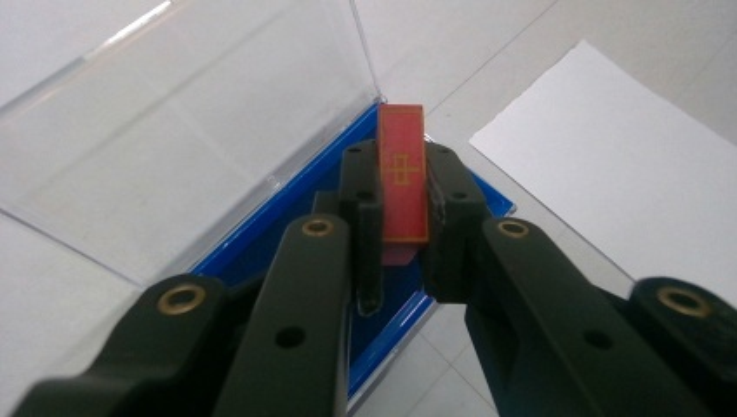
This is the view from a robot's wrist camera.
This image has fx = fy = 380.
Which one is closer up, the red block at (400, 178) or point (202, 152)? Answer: red block at (400, 178)
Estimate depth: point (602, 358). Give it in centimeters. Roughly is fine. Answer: 5
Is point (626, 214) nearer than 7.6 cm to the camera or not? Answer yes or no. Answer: No
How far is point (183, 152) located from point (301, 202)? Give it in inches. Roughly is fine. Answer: 3
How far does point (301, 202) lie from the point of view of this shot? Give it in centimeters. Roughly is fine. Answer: 17
